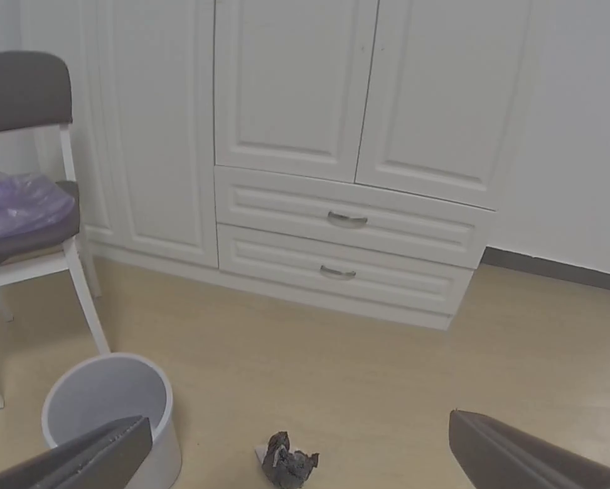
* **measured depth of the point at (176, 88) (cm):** 81.8
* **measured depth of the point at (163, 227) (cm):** 105.4
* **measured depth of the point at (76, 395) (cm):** 49.0
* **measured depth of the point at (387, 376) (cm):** 85.2
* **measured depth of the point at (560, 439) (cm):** 66.5
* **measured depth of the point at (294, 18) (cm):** 68.7
